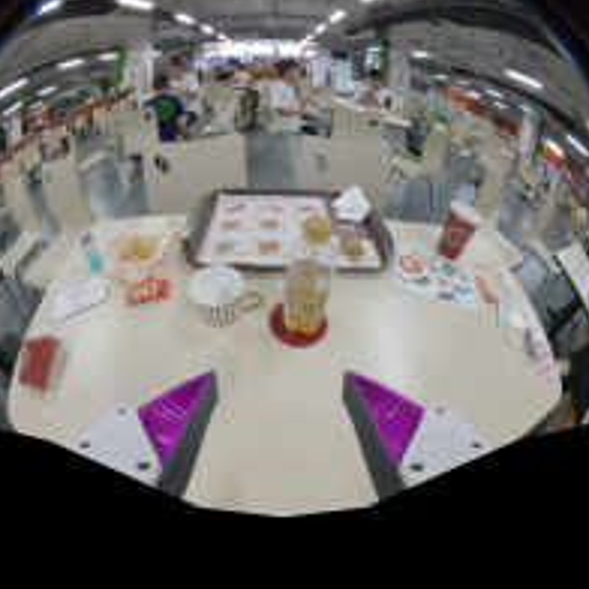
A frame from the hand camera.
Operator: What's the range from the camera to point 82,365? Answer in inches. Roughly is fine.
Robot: Roughly 12 in from the viewpoint.
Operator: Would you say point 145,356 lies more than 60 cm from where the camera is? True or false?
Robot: false
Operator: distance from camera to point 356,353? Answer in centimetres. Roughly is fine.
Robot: Estimated at 37 cm.
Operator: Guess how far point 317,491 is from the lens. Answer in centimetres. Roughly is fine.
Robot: 24 cm or so.
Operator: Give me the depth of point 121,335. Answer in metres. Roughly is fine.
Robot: That's 0.34 m.
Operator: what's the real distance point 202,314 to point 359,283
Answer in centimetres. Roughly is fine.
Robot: Estimated: 27 cm.
